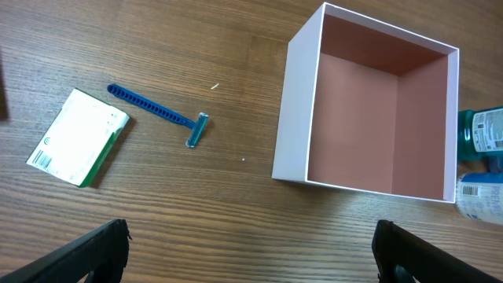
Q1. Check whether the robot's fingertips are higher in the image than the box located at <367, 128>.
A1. no

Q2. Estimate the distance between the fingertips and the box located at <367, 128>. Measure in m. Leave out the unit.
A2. 0.329

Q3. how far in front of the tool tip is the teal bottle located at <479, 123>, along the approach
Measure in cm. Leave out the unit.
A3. 26.9

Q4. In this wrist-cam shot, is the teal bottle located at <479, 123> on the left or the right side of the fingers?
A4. right

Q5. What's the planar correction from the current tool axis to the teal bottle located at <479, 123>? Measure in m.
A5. 0.330 right / 0.063 down

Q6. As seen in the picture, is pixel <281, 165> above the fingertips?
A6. yes

